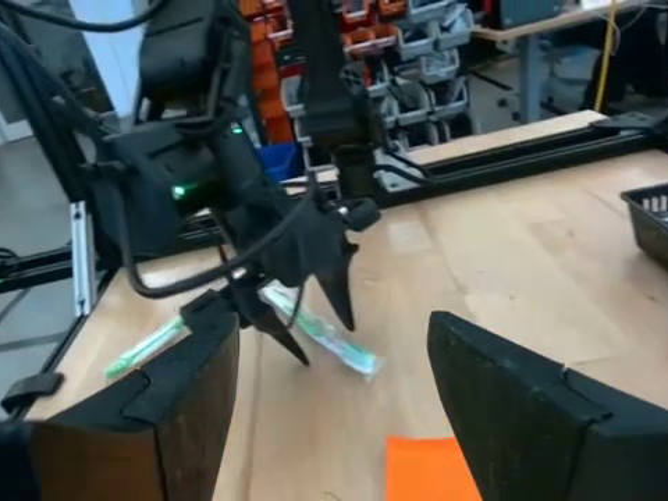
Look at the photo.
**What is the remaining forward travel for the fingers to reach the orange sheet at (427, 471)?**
Something like 11.5 cm.

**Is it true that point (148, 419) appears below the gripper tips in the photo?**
Yes.

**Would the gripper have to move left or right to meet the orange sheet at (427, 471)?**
Right, no doubt.

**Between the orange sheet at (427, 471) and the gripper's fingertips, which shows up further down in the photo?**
In the photo, the orange sheet at (427, 471) appears further down.

